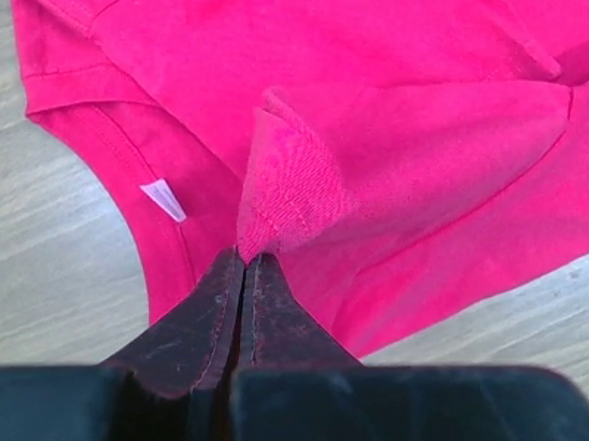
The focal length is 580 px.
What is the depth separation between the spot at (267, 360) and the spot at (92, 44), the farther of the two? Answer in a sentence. The depth of the spot at (92, 44) exceeds that of the spot at (267, 360) by 218 millimeters.
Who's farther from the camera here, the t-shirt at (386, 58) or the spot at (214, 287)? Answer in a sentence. As for the t-shirt at (386, 58) and the spot at (214, 287), the farther away is the t-shirt at (386, 58).
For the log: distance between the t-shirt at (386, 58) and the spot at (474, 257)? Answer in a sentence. distance from the t-shirt at (386, 58) to the spot at (474, 257) is roughly 114 millimeters
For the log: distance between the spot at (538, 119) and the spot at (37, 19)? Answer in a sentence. The spot at (538, 119) and the spot at (37, 19) are 262 millimeters apart.
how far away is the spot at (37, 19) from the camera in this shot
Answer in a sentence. As far as I can tell, the spot at (37, 19) is 300 millimeters from the camera.
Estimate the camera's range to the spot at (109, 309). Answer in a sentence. The distance from the camera to the spot at (109, 309) comes out to 322 millimeters.
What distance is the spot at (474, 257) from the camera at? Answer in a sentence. In this image, the depth of the spot at (474, 257) is roughly 305 millimeters.
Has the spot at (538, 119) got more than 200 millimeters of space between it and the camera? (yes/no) Yes
